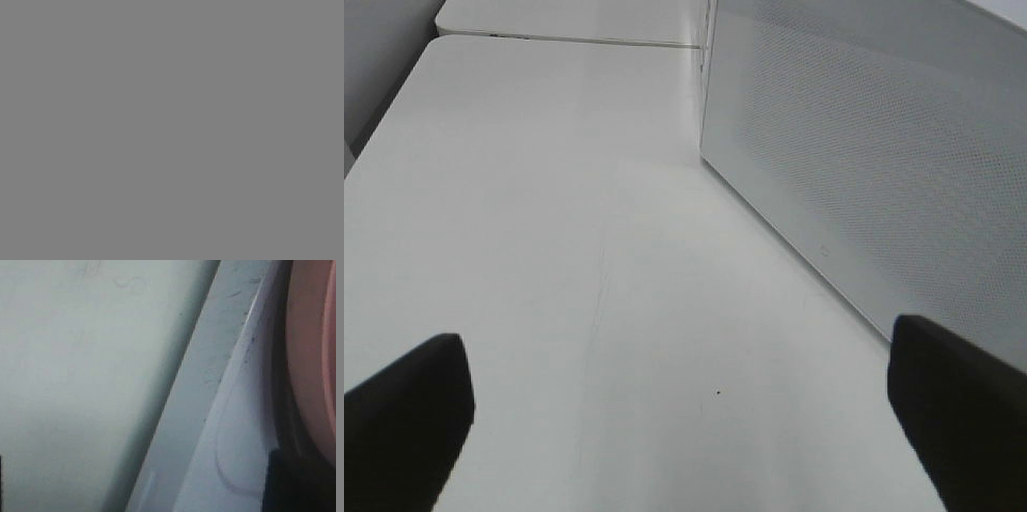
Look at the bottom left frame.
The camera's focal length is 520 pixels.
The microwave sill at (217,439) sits 115 millimetres from the gripper's fingertips.
